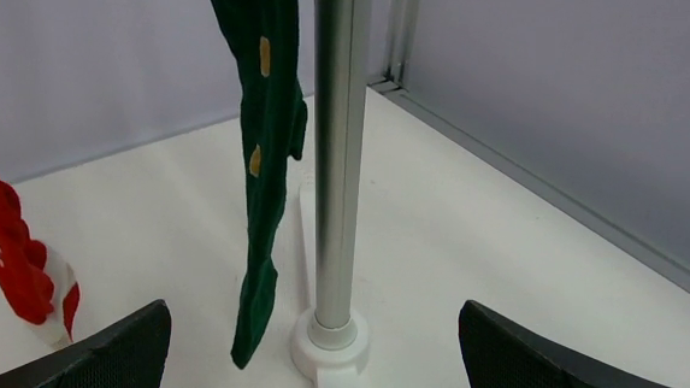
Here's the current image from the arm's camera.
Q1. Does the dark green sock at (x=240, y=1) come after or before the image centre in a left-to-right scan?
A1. before

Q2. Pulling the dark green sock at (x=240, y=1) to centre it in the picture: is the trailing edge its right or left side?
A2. left

